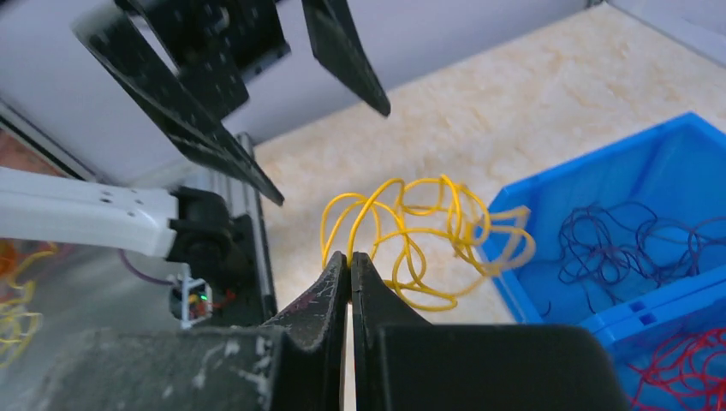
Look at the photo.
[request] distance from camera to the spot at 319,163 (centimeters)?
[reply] Close to 62.5 centimeters.
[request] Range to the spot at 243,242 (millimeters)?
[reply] The spot at 243,242 sits about 556 millimeters away.
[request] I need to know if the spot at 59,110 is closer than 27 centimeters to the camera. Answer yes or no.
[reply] No
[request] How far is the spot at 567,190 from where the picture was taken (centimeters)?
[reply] The camera is 38.9 centimeters from the spot at 567,190.
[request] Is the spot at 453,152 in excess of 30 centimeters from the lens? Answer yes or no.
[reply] Yes
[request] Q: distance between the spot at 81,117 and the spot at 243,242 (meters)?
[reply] Around 0.366 meters, point to point.
